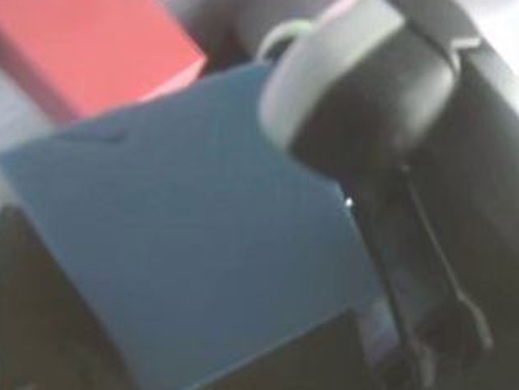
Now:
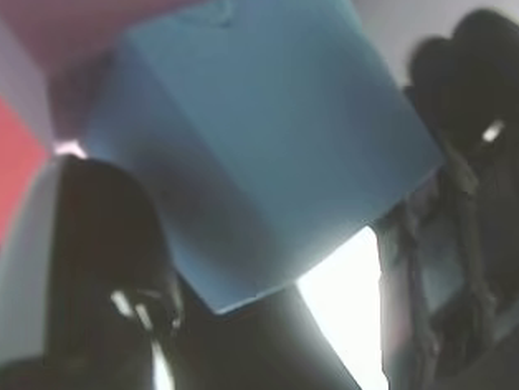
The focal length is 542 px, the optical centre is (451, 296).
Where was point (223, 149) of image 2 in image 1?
moved
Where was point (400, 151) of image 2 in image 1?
moved
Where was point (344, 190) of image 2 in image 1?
moved
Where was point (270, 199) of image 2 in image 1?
moved
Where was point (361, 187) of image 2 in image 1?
moved
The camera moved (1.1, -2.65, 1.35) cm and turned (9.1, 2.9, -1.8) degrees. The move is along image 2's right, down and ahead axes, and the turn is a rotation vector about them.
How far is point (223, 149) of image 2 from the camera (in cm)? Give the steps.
Match in image 1: it moved, so can't triangulate
Depth ≈ 9.2 cm
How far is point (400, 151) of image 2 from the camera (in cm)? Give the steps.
Match in image 1: it moved, so can't triangulate
Depth ≈ 11.5 cm
